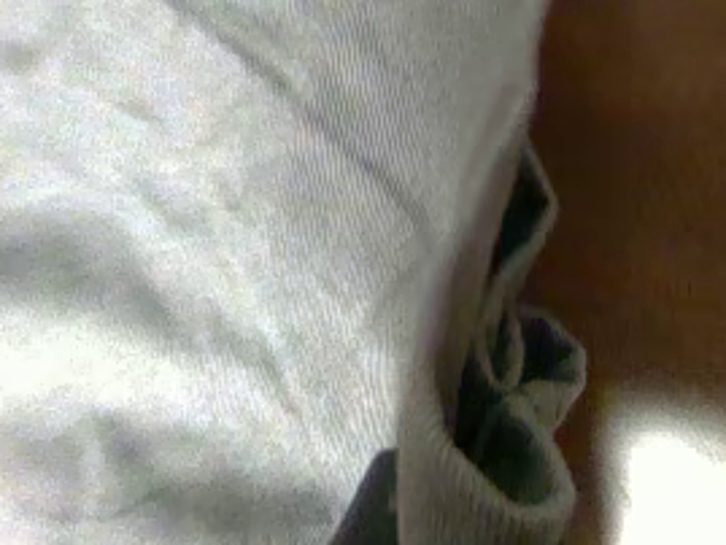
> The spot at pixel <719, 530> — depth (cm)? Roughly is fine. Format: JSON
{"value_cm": 11}
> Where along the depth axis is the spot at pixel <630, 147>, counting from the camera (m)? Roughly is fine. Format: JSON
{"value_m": 0.10}
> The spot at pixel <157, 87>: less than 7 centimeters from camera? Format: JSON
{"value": false}
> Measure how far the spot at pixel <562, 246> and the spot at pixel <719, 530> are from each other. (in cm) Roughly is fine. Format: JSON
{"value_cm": 4}
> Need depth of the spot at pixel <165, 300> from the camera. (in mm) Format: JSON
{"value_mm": 151}
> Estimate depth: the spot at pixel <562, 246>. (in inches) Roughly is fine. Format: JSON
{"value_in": 4}
